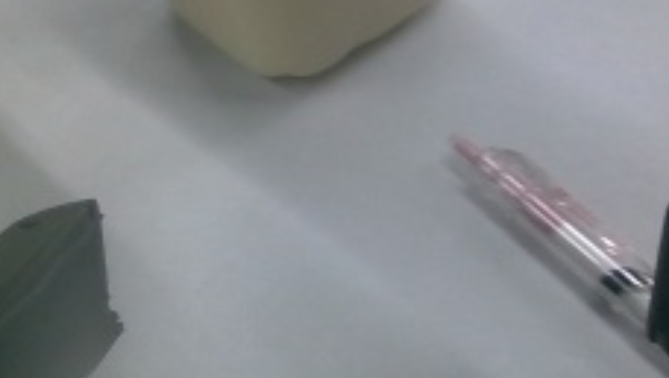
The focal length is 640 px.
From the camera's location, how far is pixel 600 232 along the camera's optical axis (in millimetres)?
153

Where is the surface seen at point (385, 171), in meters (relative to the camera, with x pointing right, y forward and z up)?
(0.014, 0.177, 0.005)

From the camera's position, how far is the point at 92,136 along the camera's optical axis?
19.3cm

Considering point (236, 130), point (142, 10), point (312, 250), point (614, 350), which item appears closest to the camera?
point (614, 350)

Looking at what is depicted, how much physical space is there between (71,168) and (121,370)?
0.068 metres

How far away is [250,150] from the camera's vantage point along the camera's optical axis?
0.607 ft

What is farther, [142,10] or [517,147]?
[142,10]

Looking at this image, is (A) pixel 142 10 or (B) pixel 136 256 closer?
(B) pixel 136 256

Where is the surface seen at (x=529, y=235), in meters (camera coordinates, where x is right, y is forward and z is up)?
(0.049, 0.162, -0.012)

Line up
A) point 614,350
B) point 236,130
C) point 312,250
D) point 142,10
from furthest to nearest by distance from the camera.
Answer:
point 142,10 > point 236,130 > point 312,250 > point 614,350

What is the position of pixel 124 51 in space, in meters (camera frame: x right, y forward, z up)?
(-0.071, 0.215, 0.047)

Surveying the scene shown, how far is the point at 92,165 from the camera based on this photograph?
0.186m

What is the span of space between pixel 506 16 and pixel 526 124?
0.048m

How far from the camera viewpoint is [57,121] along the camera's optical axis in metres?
0.198

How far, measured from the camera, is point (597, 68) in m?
0.195

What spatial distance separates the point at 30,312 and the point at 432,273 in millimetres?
105

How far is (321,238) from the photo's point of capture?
6.54 inches

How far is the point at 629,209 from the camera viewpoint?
16.5 cm

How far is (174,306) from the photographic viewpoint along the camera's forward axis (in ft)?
0.517

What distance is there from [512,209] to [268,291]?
0.212 ft

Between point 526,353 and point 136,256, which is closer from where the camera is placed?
point 526,353

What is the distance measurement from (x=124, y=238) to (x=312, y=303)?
5.5 cm

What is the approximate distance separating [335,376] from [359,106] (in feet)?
0.272
